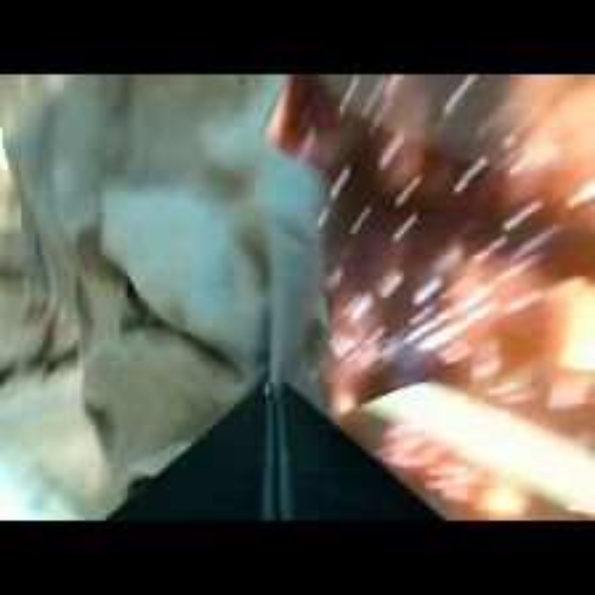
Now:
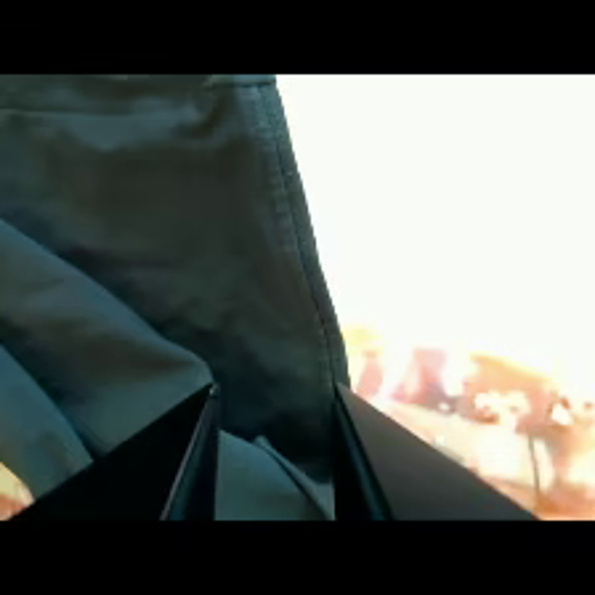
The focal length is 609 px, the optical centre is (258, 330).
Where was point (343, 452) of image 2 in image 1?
on the gripper
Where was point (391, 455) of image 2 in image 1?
on the gripper
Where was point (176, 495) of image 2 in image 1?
on the gripper
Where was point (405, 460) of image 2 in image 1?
on the gripper
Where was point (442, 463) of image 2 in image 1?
on the gripper
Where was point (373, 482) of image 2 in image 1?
on the gripper
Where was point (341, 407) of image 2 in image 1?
on the gripper
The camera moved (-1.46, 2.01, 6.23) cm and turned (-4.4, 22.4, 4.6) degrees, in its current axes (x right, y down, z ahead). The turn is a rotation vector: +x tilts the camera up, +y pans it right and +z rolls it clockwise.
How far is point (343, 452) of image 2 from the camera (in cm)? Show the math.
In image 1: it moves with the camera, so can't triangulate
Depth ~ 14.7 cm
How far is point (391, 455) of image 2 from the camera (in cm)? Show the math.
In image 1: it moves with the camera, so can't triangulate
Depth ~ 12.1 cm
